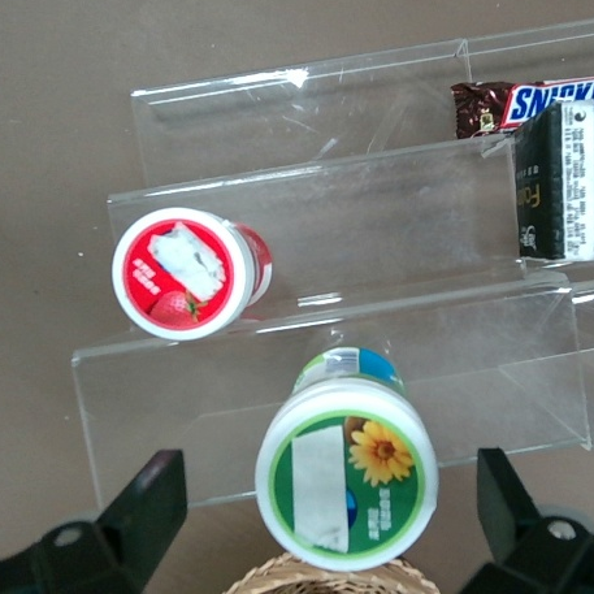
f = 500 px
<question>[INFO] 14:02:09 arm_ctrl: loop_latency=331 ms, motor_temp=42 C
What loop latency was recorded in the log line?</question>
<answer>331 ms</answer>
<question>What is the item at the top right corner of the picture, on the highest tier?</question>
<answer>A Snickers bar</answer>
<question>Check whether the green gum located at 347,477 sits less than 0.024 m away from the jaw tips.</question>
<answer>Yes</answer>
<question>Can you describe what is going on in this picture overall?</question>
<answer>A clear plastic tiered shelf stands on a brownish surface, holding a few packaged products, including two white-lidded containers with red and green labels. Two black gripper fingers reach in from the bottom, with the rim of a woven basket between them.</answer>
